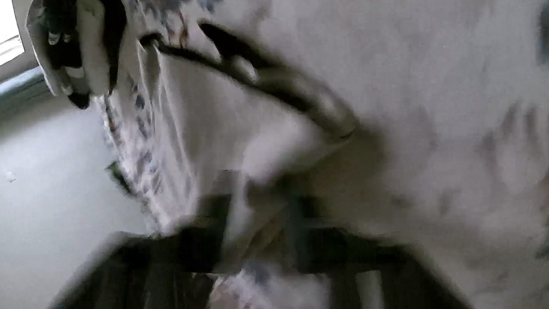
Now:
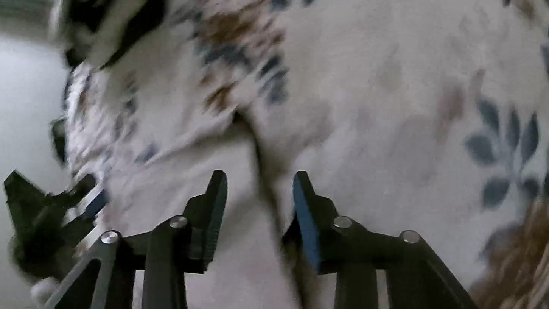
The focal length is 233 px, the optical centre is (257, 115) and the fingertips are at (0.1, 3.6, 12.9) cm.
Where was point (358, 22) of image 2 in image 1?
out of view
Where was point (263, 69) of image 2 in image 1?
out of view
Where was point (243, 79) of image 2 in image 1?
[190, 8]
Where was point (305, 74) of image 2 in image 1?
out of view
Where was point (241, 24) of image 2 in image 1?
out of view
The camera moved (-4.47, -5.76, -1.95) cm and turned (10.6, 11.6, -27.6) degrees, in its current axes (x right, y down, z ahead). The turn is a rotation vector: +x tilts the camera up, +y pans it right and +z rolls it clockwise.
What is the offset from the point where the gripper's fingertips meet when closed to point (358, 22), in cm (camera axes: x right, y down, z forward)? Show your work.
Same point in image 1: out of view, so can't triangulate
Depth: about 15.6 cm
Right of the camera: about 7.7 cm
Down from the camera: about -7.0 cm
From the fingertips = (right, down, depth) - fingertips = (7.7, -7.0, 15.6) - (0.1, 3.6, 12.9) = (7.6, -10.6, 2.7) cm
Between the fingers? no
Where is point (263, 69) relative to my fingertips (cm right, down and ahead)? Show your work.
Same point in image 1: out of view, so can't triangulate
Depth: about 20.7 cm
Right of the camera = (x - centre x) * depth / focal length = (263 - 257) * 20.7 / 233 = 0.5 cm
Down from the camera = (y - centre y) * depth / focal length = (69 - 115) * 20.7 / 233 = -4.1 cm
From the fingertips = (right, down, depth) - fingertips = (0.5, -4.1, 20.7) - (0.1, 3.6, 12.9) = (0.4, -7.7, 7.8) cm
Between the fingers? no
